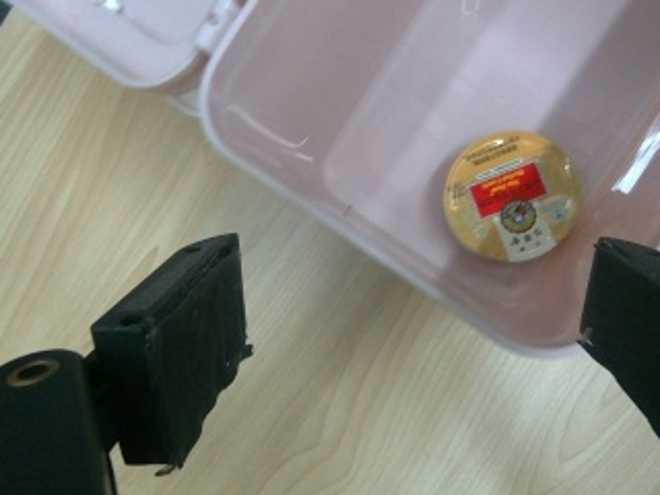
The camera sees the round gold candy tin at pixel (x=510, y=192) at a depth of 24.4 cm.
The breadth of the round gold candy tin at pixel (x=510, y=192) is about 7.1 cm.
